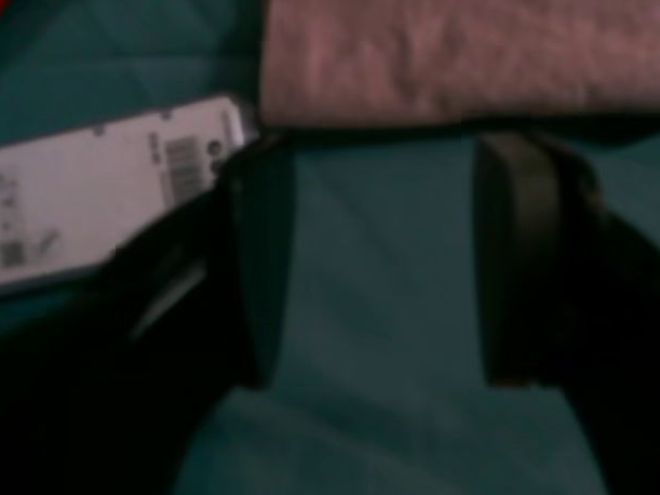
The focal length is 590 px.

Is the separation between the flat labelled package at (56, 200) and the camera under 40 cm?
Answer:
Yes
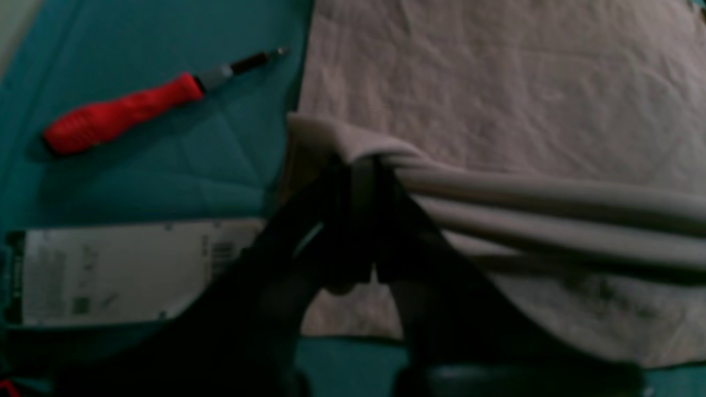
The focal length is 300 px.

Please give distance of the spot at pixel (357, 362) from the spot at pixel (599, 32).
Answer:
28.8 cm
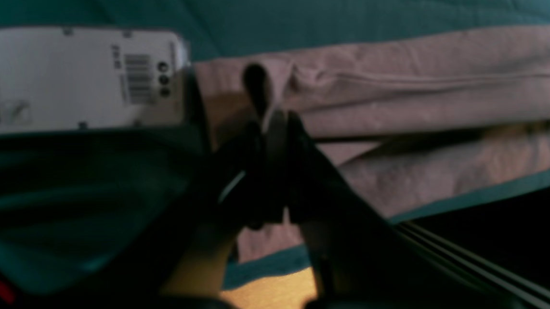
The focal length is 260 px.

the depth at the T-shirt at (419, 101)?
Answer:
18.7 cm
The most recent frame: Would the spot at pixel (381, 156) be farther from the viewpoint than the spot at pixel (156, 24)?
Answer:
Yes
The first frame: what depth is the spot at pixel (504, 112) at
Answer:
19.0 cm
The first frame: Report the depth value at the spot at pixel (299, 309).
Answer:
20.0 cm
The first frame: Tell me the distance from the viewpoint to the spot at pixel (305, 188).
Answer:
20.3 cm
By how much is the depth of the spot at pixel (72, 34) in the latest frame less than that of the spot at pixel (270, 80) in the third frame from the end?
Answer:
8.2 cm
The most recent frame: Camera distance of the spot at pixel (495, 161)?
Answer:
23.0 cm
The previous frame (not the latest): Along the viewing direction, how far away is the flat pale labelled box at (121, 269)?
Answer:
14.0 cm
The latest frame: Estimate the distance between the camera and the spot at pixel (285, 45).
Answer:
16.1 cm
